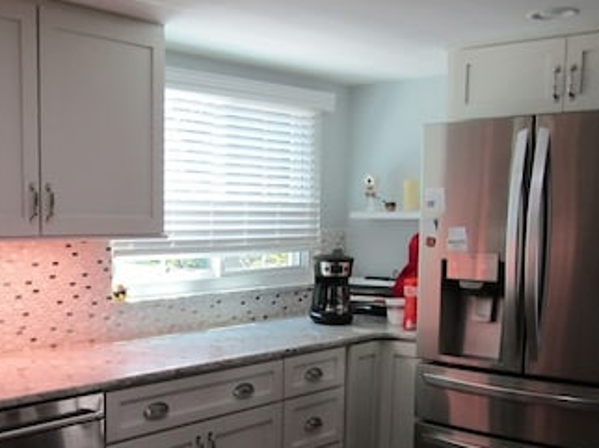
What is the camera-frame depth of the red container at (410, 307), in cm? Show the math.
Edges: (411, 277), (409, 331)
Physical span across the view: about 25.9 cm
Span in pixels = sqrt((411 - 409)^2 + (331 - 277)^2) = 54 px
Focal length: about 790 px
Distance from the camera = focal length * physical span / span in pixels = 790 * 25.9 / 54 = 378.9 cm
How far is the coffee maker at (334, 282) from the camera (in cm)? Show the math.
Edges: (334, 249), (333, 325)
Physical span across the view: about 38.3 cm
Span in pixels = sqrt((334 - 333)^2 + (325 - 249)^2) = 76 px
Distance from the camera = focal length * physical span / span in pixels = 790 * 38.3 / 76 = 398.1 cm
